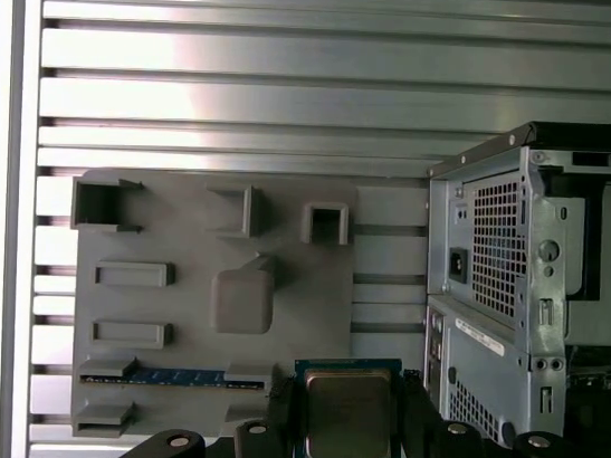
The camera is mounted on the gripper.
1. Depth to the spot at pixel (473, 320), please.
26.0 cm
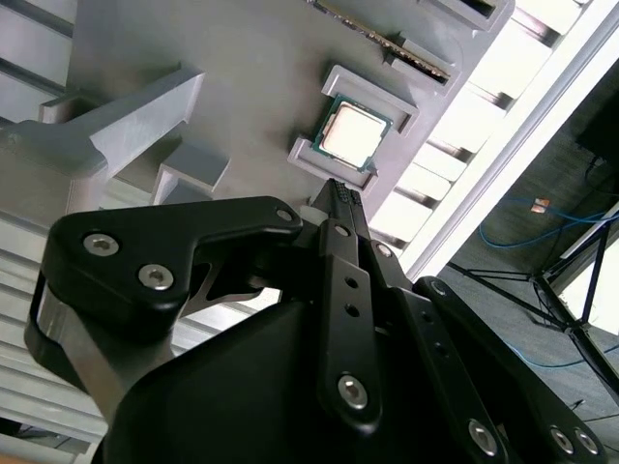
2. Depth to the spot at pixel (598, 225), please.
94.2 cm
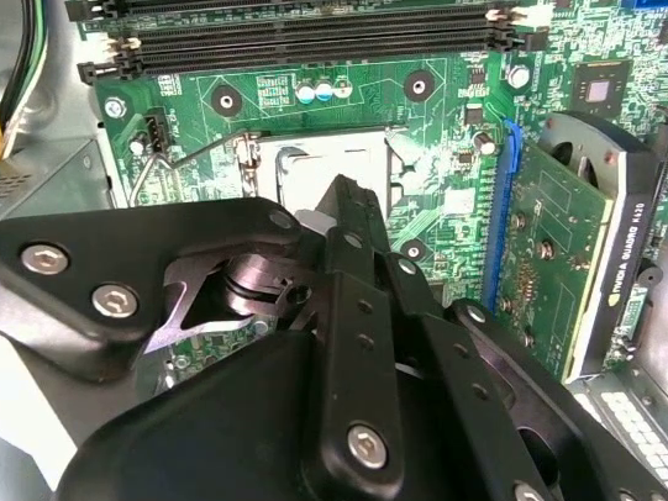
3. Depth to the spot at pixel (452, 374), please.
8.8 cm
